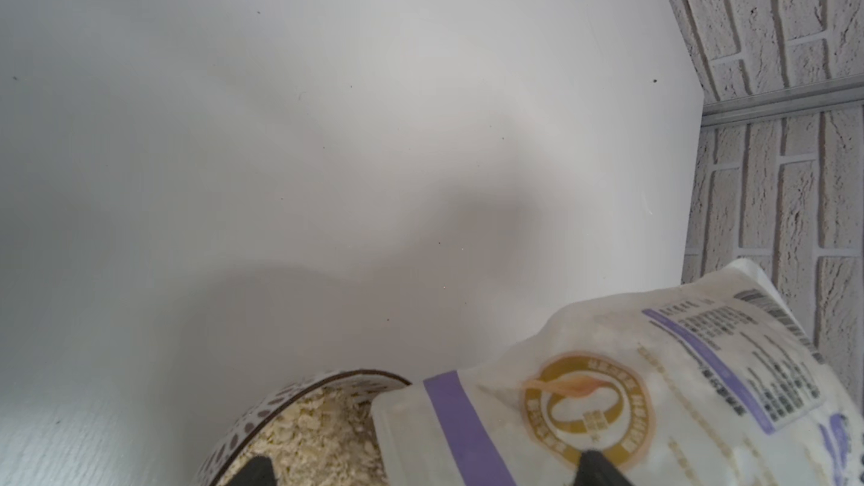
The crinkly white purple-trimmed plastic pouch seen at x=682, y=380 — depth? Spell it out. Fourteen centimetres
sideways offset the crinkly white purple-trimmed plastic pouch seen at x=682, y=380 vs gripper
Spell it out. Right by nine centimetres
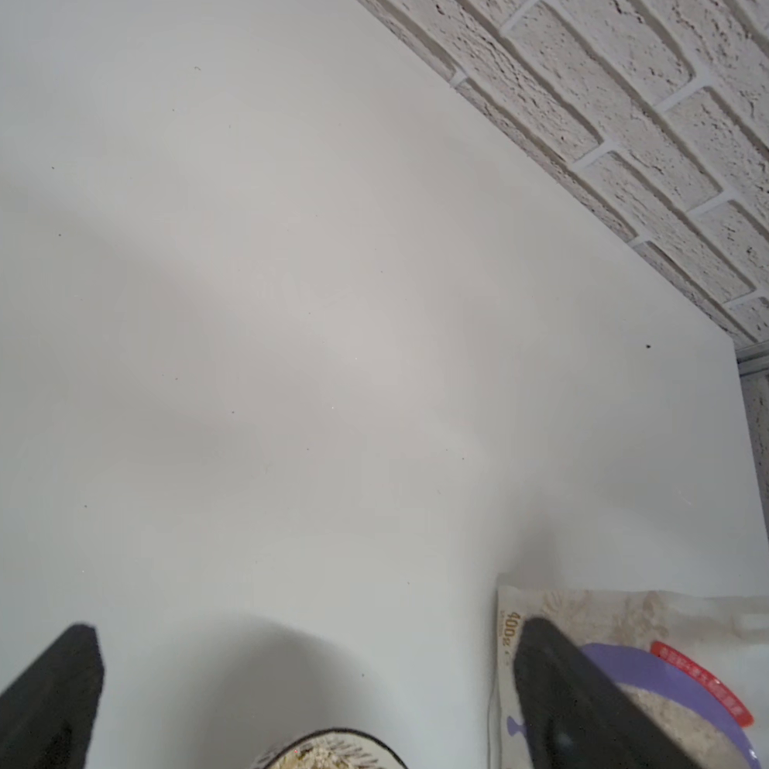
The round white lattice-patterned bowl seen at x=358, y=749 — depth? Spell it out. Twenty-three centimetres
sideways offset the round white lattice-patterned bowl seen at x=358, y=749 vs gripper
Spell it out. Right by two centimetres
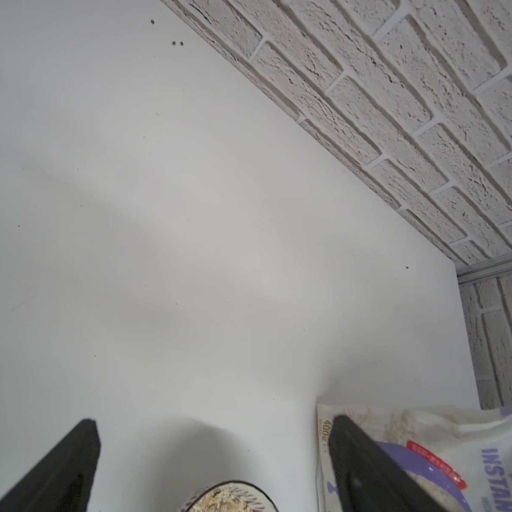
The round white lattice-patterned bowl seen at x=253, y=496 — depth? Spell it out. Twenty-three centimetres
sideways offset the round white lattice-patterned bowl seen at x=253, y=496 vs gripper
Spell it out. Right by three centimetres
